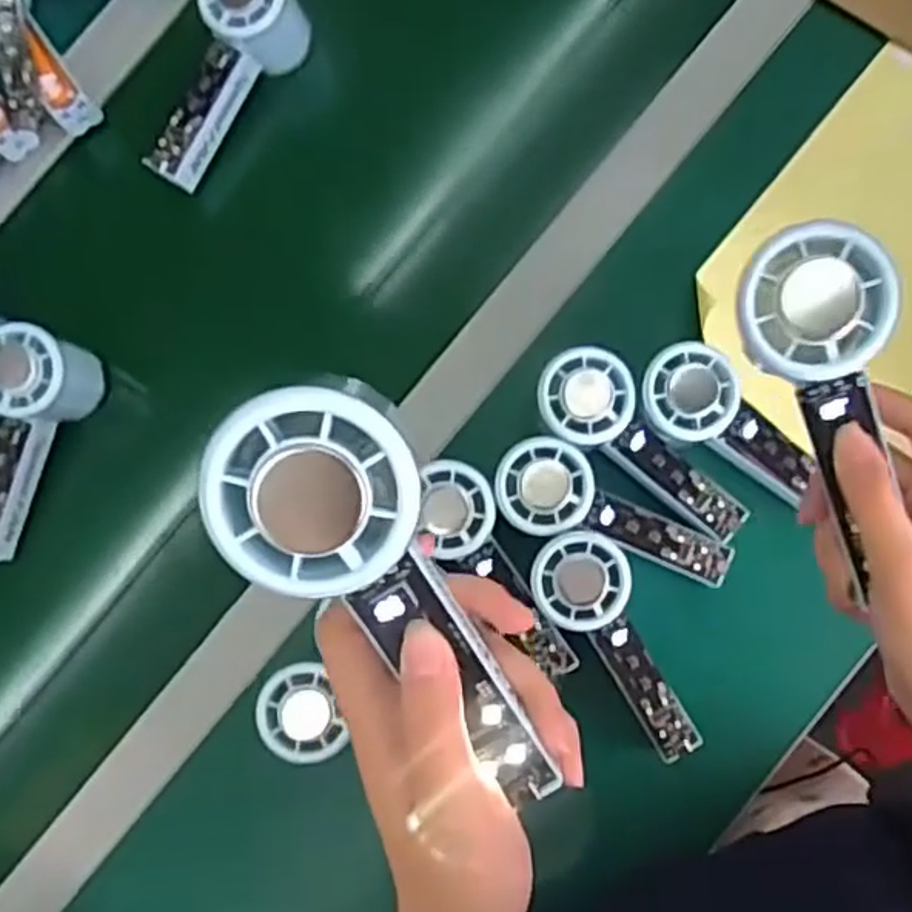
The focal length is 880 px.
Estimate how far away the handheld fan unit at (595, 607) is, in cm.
53.6
